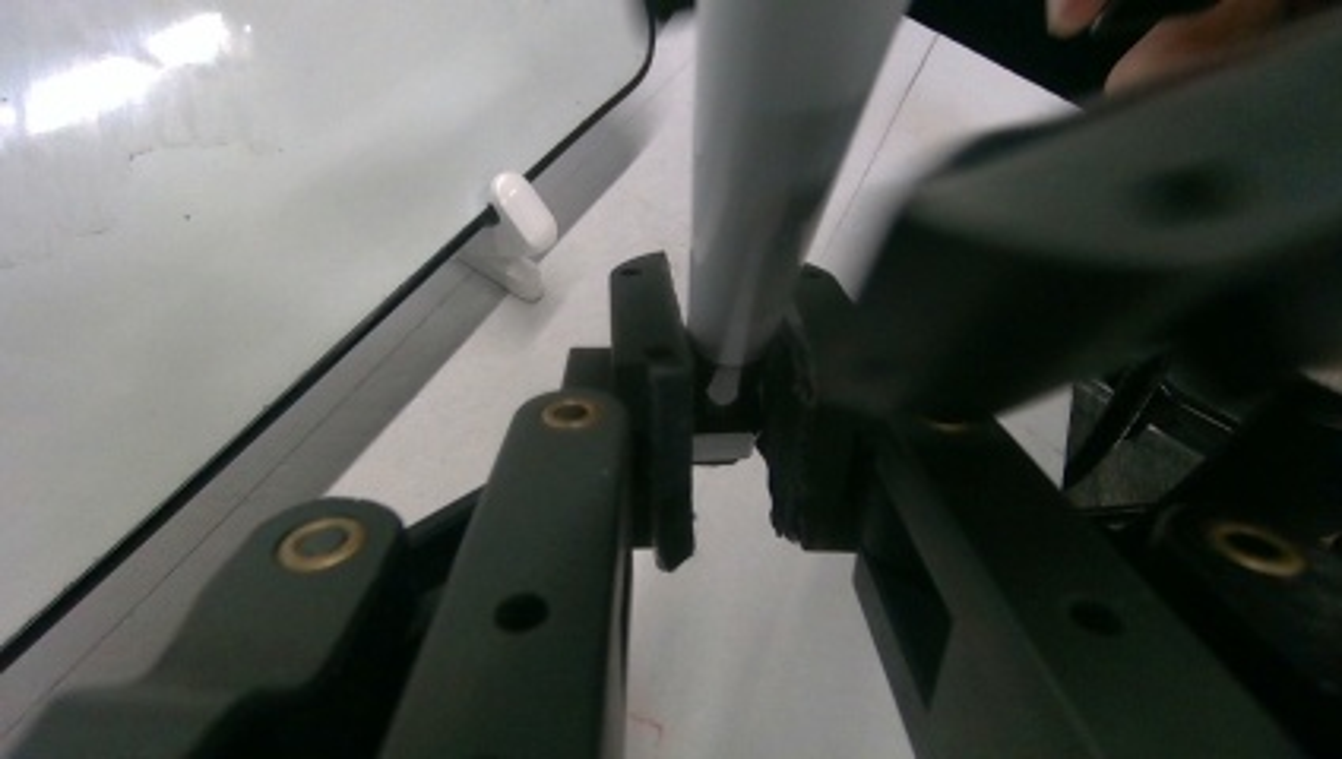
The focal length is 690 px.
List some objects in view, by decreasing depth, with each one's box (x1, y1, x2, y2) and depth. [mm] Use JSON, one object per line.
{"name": "white plastic clip", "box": [459, 171, 557, 304], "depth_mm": 184}
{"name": "whiteboard", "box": [0, 0, 652, 639], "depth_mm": 129}

